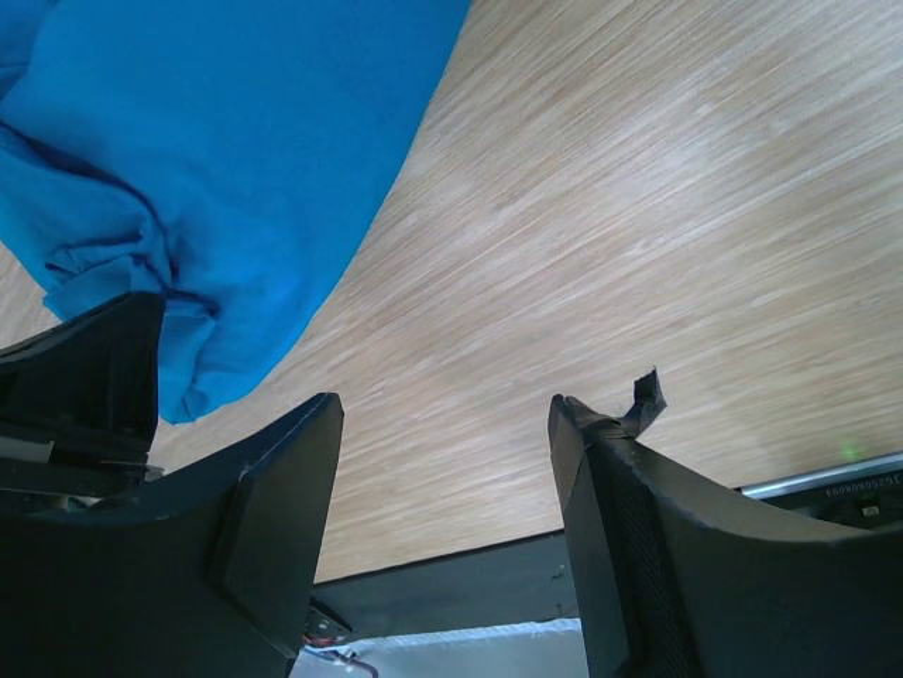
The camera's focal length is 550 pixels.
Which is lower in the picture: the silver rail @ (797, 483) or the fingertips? the silver rail @ (797, 483)
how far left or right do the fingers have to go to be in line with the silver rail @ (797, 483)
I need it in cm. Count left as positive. -19.5
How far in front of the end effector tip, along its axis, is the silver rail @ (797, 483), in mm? 53
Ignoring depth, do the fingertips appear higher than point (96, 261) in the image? no
